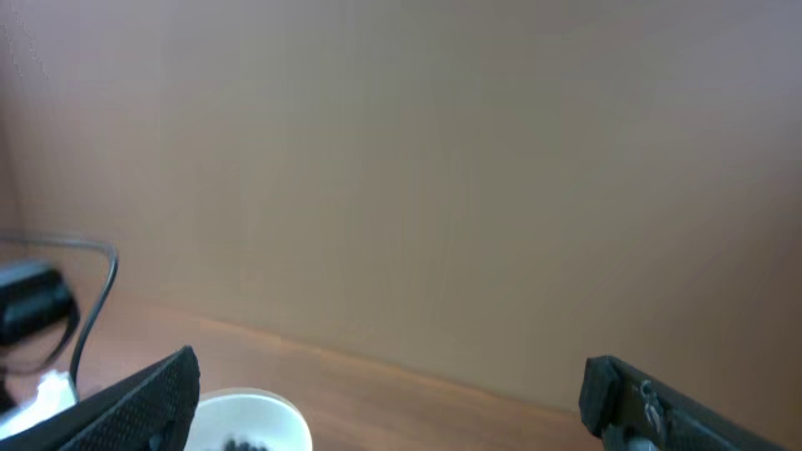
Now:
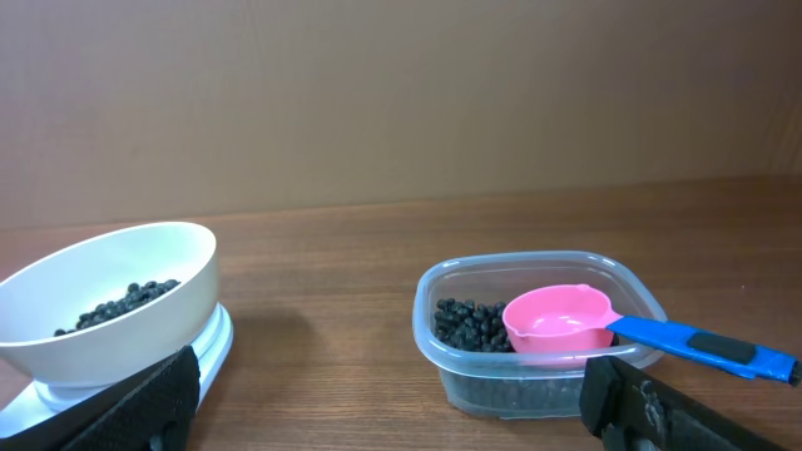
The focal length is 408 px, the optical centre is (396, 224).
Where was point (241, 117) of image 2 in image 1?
[347, 276]
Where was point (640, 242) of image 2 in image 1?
out of view
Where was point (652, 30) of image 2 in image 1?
[742, 322]
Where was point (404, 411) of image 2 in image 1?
out of view
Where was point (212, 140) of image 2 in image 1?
[317, 285]
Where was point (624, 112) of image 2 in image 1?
[699, 381]
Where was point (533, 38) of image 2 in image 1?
[623, 295]
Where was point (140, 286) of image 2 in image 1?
[235, 444]
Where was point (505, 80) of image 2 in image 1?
[588, 320]
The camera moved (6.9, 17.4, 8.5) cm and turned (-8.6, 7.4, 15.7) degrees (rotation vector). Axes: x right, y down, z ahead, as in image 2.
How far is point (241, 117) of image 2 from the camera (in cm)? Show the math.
Match in image 1: (347, 276)
Lens distortion: small
Corrected for the turn = (347, 276) rotated by (8.6, -7.4, -15.7) degrees = (302, 234)
Disparity in y = 234 - 117 = 117 px
Pixels from centre = 234 - 224 = 10 px
Depth = (focal length * move down - pixels from centre * move ahead) / disparity = (408 * 17.4 - 10 * 8.5) / 117 = (7099.2 - 85) / 117 = 7014.2 / 117 = 60.0 cm
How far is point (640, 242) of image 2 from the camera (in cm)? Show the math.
Match in image 1: out of view, so can't triangulate
Estimated depth ≈ 45.9 cm
